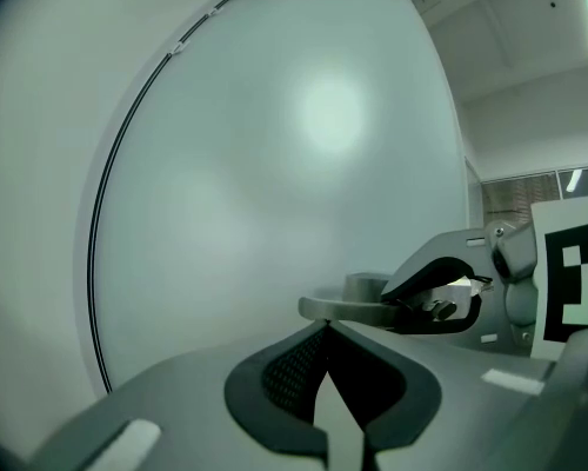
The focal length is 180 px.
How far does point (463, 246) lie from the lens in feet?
0.327

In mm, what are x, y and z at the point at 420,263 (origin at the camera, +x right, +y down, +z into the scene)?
(111, 25, 131)

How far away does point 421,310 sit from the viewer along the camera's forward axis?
0.140m

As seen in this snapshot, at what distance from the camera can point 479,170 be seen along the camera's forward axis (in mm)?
1361

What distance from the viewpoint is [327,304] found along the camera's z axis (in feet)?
0.498

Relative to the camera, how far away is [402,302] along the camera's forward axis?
0.145 metres

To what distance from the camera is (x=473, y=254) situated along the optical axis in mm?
91

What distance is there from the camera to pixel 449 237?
0.113m

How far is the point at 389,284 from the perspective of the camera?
15.3 cm

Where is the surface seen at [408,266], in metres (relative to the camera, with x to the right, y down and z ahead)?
(0.105, 0.029, 0.141)

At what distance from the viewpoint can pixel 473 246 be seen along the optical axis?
0.304 feet
